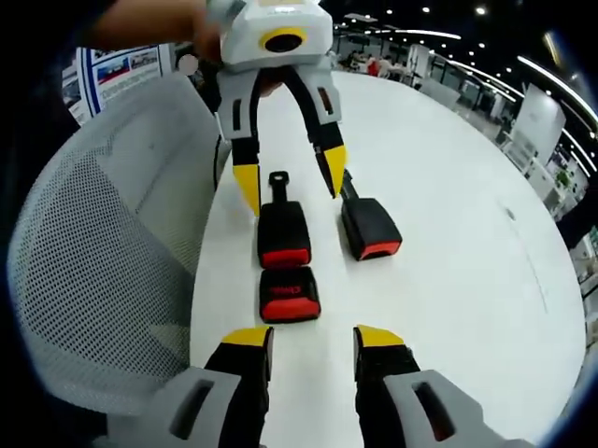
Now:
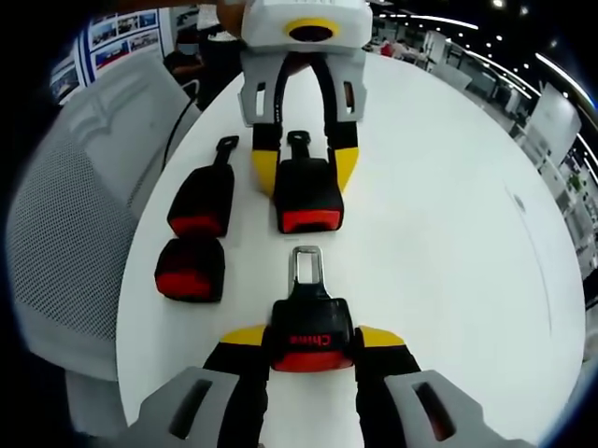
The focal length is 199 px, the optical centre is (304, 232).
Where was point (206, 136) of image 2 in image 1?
hidden
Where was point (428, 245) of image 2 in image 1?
[447, 259]
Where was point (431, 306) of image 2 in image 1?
[454, 301]
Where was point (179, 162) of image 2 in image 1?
[230, 194]
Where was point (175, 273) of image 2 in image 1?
[283, 299]
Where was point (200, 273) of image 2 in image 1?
[307, 296]
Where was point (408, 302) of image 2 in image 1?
[440, 300]
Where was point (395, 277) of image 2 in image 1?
[430, 283]
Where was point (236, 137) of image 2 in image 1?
[284, 173]
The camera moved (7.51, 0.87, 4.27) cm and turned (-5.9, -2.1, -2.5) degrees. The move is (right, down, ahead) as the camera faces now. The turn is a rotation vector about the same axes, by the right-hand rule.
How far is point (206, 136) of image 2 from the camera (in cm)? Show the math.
In image 1: hidden, so can't triangulate
Depth by eye ≈ 24.6 cm
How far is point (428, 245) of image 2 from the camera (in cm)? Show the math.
In image 1: (447, 259)
Lens distortion: too large to triangulate
Depth by eye ≈ 16.6 cm
